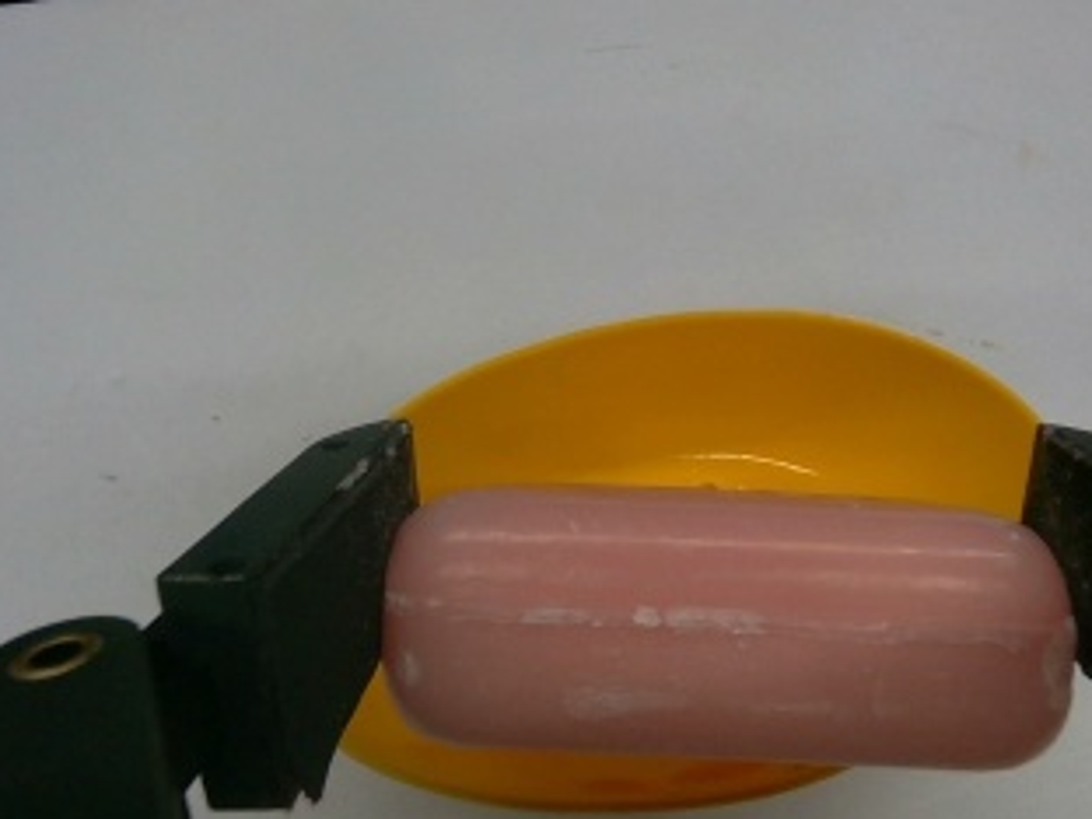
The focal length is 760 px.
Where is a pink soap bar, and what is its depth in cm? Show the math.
Pixel: (666, 621)
Edges: (385, 609), (1071, 640)
Size in pixels = √((1071 − 385)² + (640 − 609)²) = 687 px
Real size ≈ 7.1 cm
Distance from the camera = focal length × real size ÷ size in pixels = 760 × 7.1 ÷ 687 = 7.9 cm
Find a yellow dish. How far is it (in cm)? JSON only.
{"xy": [733, 400], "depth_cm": 14.5}
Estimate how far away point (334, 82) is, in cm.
23.6
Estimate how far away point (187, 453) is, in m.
0.183
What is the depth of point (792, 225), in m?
0.213
